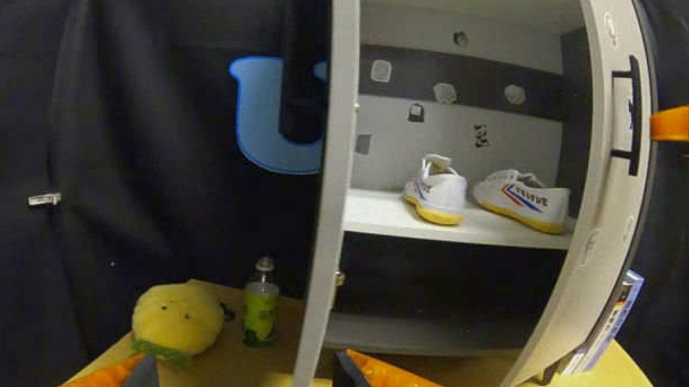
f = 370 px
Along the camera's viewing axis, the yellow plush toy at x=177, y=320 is 51.2 cm out.
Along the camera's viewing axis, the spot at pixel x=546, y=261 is 67.7 cm out.
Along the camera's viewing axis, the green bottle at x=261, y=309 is 60.2 cm out.
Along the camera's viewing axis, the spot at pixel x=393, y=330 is 51.2 cm out.
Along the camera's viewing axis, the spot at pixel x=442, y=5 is 64.0 cm out.
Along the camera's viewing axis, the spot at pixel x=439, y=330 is 51.9 cm out.
